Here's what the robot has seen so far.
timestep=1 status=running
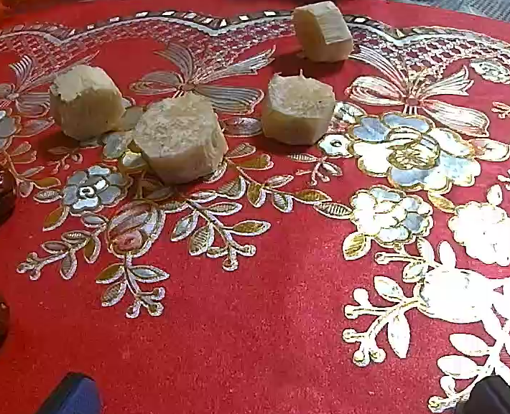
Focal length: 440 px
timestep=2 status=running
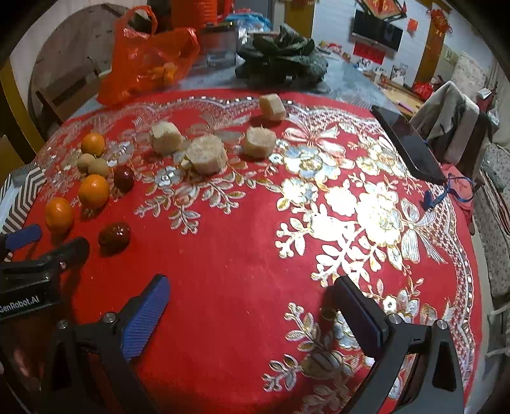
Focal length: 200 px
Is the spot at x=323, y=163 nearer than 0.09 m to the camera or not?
no
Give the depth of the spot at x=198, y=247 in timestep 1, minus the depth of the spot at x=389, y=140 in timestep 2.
-0.060 m
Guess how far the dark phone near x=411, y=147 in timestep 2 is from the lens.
0.184 m
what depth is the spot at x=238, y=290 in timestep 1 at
0.132 m
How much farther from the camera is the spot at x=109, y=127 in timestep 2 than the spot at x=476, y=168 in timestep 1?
0.056 m
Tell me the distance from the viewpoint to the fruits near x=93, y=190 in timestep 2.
0.125 m
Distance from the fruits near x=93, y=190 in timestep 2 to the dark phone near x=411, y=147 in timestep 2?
0.363 m
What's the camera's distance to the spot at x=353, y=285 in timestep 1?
0.130 m
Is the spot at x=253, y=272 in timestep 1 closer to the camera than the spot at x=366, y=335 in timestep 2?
no
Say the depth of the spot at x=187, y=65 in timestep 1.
0.223 m
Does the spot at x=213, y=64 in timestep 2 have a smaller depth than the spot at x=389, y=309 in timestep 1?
no
